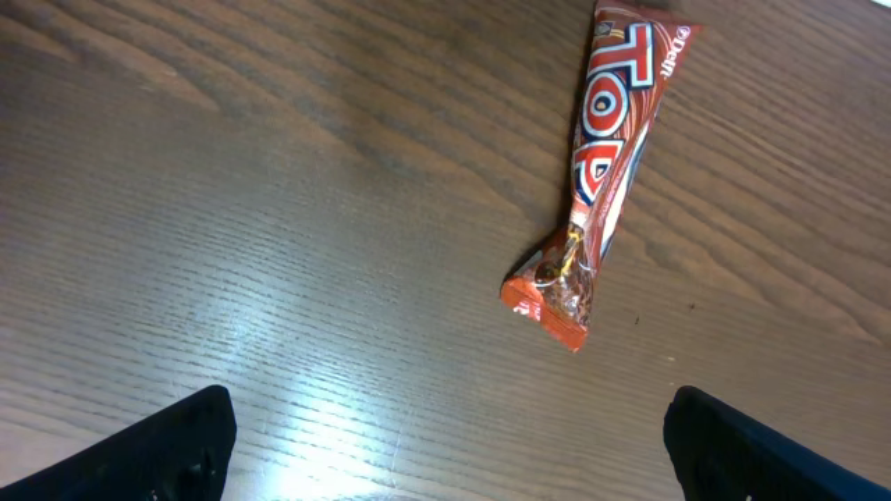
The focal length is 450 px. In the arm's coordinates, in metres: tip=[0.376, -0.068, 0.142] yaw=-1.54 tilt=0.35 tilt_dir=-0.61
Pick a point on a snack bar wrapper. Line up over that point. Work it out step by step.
Snack bar wrapper: at (642, 41)
Where the gripper would land: (386, 265)
Gap right in the image ≈ 0.119 m
Gap up in the image ≈ 0.112 m
Image right, in the arm's axes = (cos(yaw), sin(yaw)) = (cos(-1.54), sin(-1.54)) = (0.031, -1.000)
Image up, in the arm's axes = (-sin(yaw), cos(yaw)) = (1.000, 0.031)
Move = gap right × image right + gap up × image up = 0.119 × (0.031, -1.000) + 0.112 × (1.000, 0.031) = (0.116, -0.116) m
New position = tip + move = (0.376, -0.068) + (0.116, -0.116) = (0.492, -0.184) m
Distance to move = √(0.116² + (-0.116)²) = 0.164 m
Lined up to begin with (within 0.02 m)? 0.164 ≥ 0.02, so no
